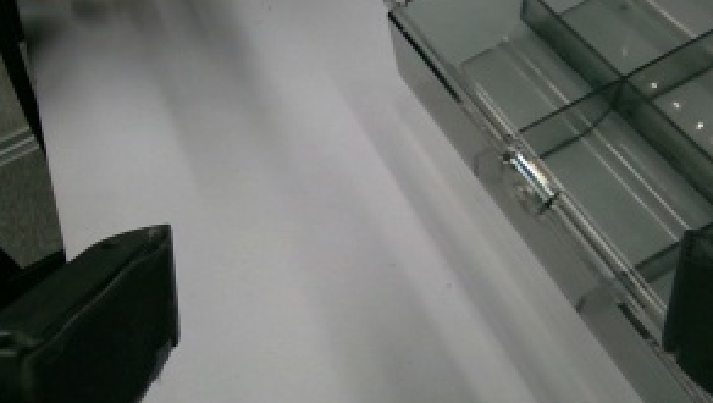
Depth-wise, which is further back, pixel (76, 235) or pixel (572, 294)?
pixel (76, 235)
Does pixel (509, 396) lie farther from the camera than pixel (272, 91)? Answer yes or no.
no
Which is at less depth: pixel (440, 223) or pixel (30, 252)?
pixel (440, 223)
How far away from the viewer does pixel (101, 103) sit?
27.2 centimeters
In the actual world, pixel (509, 396) is how far from pixel (101, 103)?
23.5 centimeters
Tell me the distance between pixel (440, 223) and pixel (272, 91).
10.7 centimeters
Please compute the straight-line distance between pixel (76, 235) and pixel (30, 252).
114.2 centimeters
